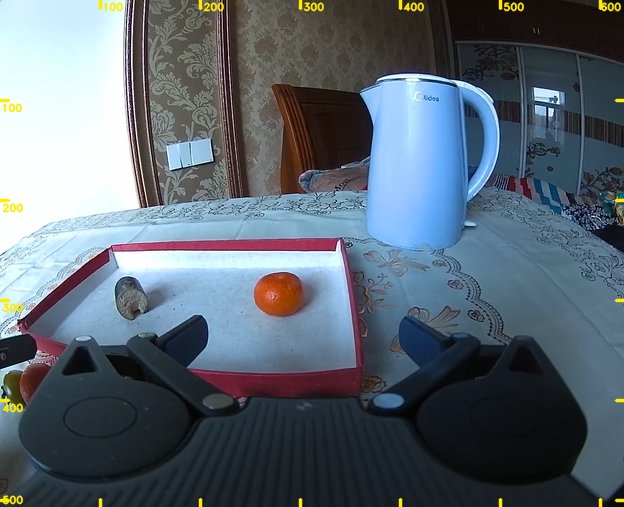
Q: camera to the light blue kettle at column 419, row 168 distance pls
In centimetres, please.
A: 30.9 centimetres
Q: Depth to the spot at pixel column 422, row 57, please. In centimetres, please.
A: 170.8 centimetres
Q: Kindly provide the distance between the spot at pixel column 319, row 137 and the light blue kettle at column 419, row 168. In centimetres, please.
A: 95.8 centimetres
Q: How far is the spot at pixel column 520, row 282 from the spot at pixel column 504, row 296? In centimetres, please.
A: 4.4 centimetres
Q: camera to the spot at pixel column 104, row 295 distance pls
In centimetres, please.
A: 27.9 centimetres
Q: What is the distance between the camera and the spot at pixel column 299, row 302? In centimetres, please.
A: 24.0 centimetres
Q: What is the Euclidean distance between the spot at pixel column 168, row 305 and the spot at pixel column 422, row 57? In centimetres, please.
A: 232.2 centimetres
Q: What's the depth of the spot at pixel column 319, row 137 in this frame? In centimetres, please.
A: 118.2 centimetres
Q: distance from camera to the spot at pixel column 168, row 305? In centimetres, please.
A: 25.9 centimetres
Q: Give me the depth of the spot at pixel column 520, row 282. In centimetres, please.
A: 25.9 centimetres
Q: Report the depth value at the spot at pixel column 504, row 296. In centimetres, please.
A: 24.2 centimetres
